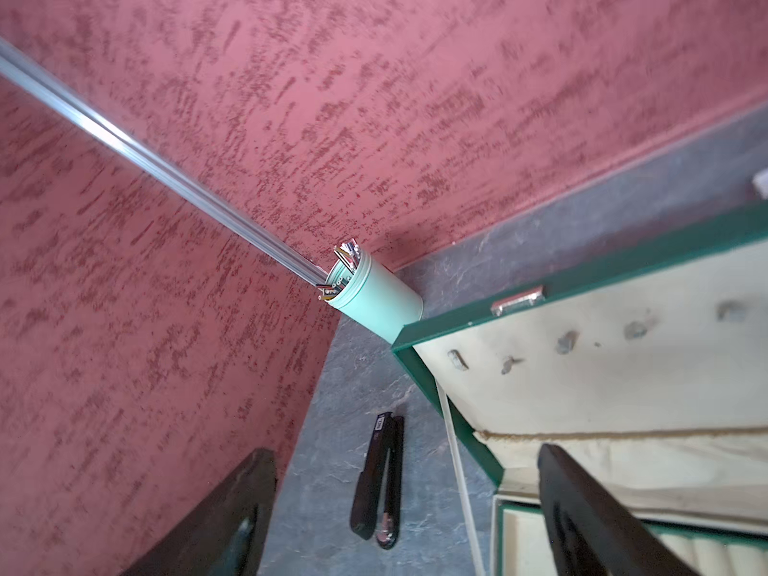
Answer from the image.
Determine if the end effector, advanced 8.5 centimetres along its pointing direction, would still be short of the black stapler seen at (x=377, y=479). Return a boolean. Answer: true
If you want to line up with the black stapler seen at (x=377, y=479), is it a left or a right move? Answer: Looks like left.
